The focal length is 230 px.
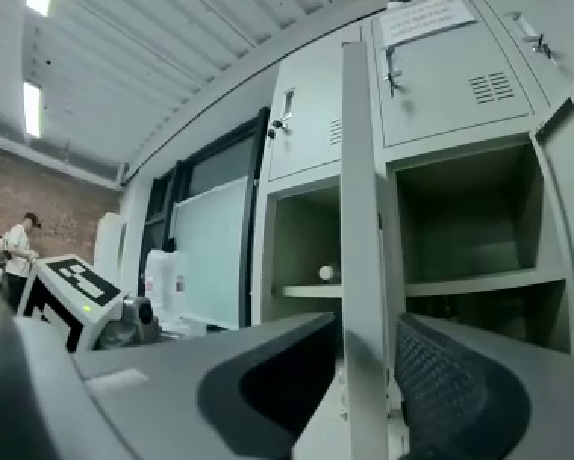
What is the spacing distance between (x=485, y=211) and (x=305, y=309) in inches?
23.22

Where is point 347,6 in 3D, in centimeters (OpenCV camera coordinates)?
(26.4, -140.6, 103.6)

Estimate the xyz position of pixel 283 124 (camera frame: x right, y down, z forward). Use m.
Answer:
(-0.018, -0.263, 0.558)

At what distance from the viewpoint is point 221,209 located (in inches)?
87.25

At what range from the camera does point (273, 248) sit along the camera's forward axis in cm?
53.8

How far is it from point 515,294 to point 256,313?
0.68m

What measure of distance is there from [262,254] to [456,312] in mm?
555

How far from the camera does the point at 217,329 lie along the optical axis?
2.00 metres

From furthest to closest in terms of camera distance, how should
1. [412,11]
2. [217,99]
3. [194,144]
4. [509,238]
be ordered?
[194,144] → [217,99] → [509,238] → [412,11]

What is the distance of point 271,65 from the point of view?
153.3cm

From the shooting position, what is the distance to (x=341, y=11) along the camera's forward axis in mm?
1069

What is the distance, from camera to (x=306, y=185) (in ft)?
1.55

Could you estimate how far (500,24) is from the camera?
206 mm

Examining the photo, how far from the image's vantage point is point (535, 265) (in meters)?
0.29

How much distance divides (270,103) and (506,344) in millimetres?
2194

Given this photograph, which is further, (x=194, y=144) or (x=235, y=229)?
(x=194, y=144)

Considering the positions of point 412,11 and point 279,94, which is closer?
point 412,11

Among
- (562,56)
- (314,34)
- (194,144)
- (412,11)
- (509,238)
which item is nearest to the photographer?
(562,56)

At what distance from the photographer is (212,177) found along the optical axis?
2.61 metres

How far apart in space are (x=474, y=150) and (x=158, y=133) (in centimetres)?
354.1

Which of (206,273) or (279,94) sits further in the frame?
(206,273)

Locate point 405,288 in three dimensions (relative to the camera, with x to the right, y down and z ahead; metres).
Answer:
(0.179, 0.097, 0.324)

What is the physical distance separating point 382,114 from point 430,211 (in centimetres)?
41.3
